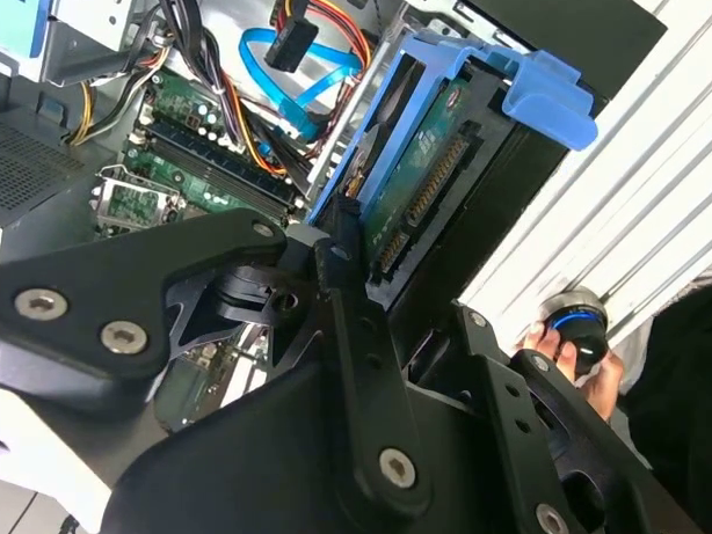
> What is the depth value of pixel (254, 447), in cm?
Approximately 6.4 centimeters
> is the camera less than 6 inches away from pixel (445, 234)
Yep
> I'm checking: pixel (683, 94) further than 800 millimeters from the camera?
Nope
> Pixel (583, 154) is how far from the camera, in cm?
Approximately 40.4 centimeters
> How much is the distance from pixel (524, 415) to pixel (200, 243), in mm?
Approximately 72 millimeters
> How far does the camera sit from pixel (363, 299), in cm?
Approximately 9.8 centimeters
